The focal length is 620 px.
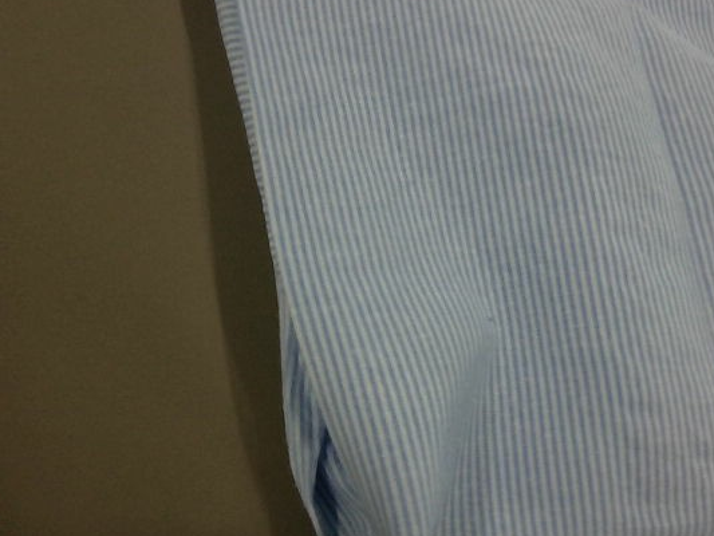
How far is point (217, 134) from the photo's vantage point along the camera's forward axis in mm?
193

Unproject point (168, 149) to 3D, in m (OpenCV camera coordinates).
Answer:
(-0.057, -0.036, 0.189)

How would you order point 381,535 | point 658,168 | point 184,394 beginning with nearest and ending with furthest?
1. point 381,535
2. point 184,394
3. point 658,168

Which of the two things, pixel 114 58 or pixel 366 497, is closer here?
pixel 366 497

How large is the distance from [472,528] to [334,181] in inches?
3.88

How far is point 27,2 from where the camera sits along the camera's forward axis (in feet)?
0.635

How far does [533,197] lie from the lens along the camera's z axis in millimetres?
177

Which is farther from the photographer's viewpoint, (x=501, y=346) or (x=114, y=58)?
(x=114, y=58)

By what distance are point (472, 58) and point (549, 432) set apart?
4.30 inches

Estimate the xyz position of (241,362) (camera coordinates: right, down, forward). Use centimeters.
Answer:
(-3.2, 2.7, 17.6)

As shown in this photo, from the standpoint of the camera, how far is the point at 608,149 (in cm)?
18.3

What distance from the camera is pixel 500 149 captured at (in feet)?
0.589

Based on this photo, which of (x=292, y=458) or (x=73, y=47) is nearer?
(x=292, y=458)

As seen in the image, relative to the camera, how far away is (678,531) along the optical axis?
0.551ft

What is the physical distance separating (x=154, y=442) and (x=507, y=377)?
9.6 centimetres

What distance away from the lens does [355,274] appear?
0.163 metres

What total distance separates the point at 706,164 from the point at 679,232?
0.089 feet

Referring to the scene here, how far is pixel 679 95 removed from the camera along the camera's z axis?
0.202 metres

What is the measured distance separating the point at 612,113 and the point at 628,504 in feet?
0.369

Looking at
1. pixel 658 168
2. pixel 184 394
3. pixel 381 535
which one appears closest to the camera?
pixel 381 535

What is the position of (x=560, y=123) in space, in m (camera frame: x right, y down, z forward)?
(0.059, -0.042, 0.181)

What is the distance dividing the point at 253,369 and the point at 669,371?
11.6 cm

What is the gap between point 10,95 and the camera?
18.4 centimetres
